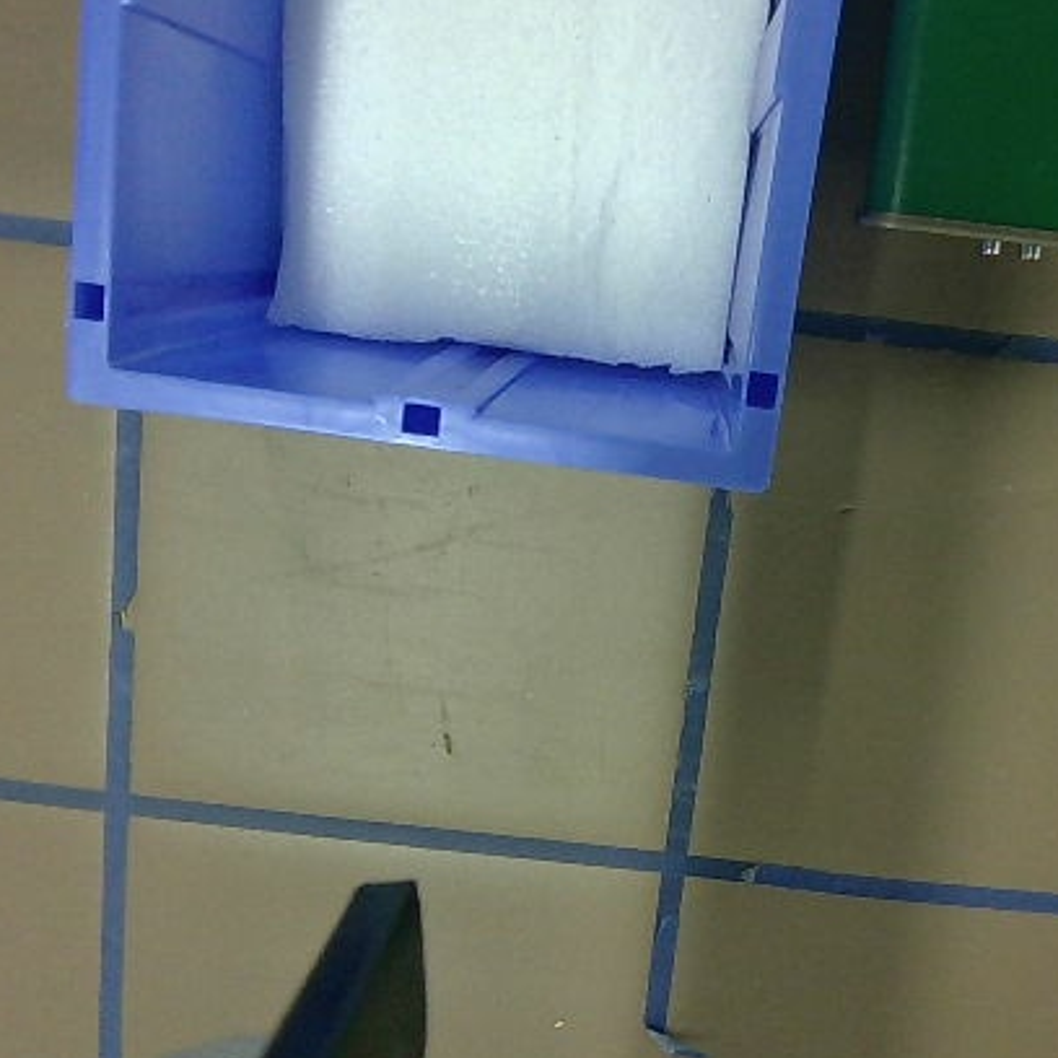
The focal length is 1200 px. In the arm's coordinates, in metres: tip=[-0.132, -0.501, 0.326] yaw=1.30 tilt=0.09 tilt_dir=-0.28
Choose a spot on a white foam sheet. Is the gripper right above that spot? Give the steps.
White foam sheet: at (519, 45)
Going straight down, the gripper lands at: (718, 462)
Error right in the image: about -0.070 m
Error up in the image: about 0.155 m
Image right, in the arm's axes = (cos(yaw), sin(yaw)) = (cos(1.30), sin(1.30)) = (0.267, 0.964)
Image up, in the arm's axes = (-sin(yaw), cos(yaw)) = (-0.964, 0.267)
Move = error right * image right + error up * image up = -0.070 * (0.267, 0.964) + 0.155 * (-0.964, 0.267) = (-0.168, -0.026) m
New position = tip + move = (-0.132, -0.501) + (-0.168, -0.026) = (-0.300, -0.527) m
Length of the move = sqrt((-0.168)^2 + (-0.026)^2) = 0.170 m
Lined up (within 0.02 m)? 0.170 >= 0.02, so no
